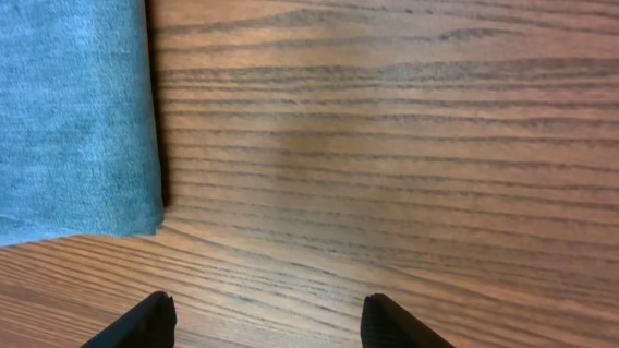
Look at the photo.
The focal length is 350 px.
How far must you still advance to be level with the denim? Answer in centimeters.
Something like 10.5 centimeters.
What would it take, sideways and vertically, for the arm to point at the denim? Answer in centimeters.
Just 12.3 centimeters left and 0.2 centimeters up.
